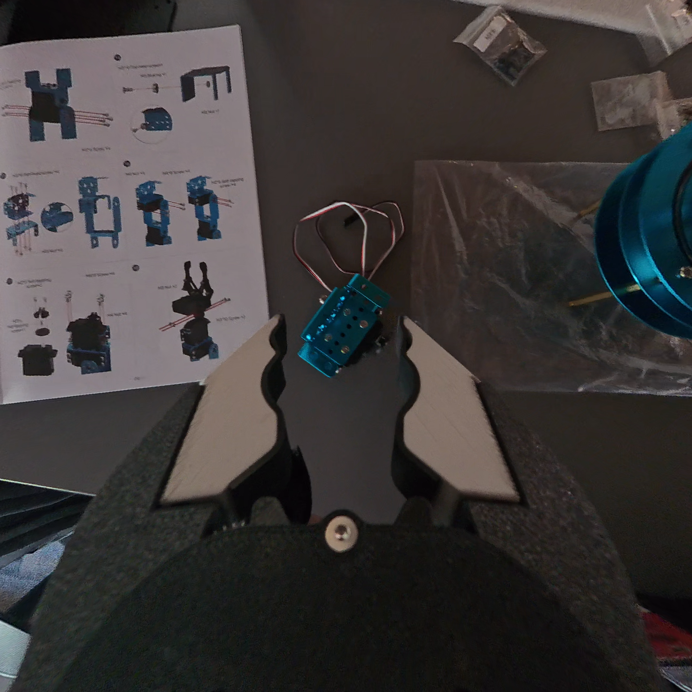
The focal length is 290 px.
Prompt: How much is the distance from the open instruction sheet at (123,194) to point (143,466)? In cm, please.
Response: roughly 25.6 cm

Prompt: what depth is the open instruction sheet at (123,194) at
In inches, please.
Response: roughly 9.1 in

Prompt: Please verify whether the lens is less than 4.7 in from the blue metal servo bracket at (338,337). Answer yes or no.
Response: no

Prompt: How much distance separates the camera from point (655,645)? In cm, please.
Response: roughly 18.3 cm

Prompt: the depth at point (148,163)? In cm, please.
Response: roughly 23.2 cm

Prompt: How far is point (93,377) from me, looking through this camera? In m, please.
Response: roughly 0.223 m

